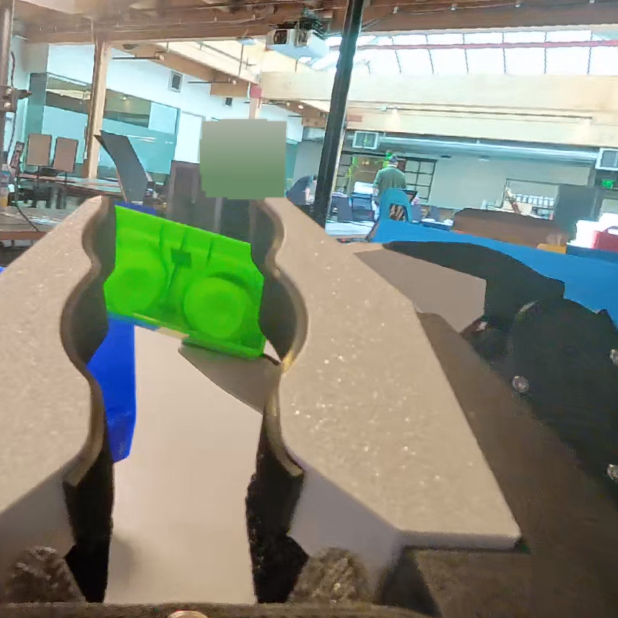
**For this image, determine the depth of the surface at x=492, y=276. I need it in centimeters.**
23.0 centimeters

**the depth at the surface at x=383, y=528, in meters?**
0.069 meters

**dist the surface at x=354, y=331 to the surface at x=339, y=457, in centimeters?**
2.5 centimeters

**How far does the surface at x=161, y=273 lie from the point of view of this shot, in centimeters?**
15.9 centimeters

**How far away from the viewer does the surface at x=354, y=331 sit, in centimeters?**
9.5 centimeters

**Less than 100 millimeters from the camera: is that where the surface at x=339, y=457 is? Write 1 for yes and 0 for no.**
1

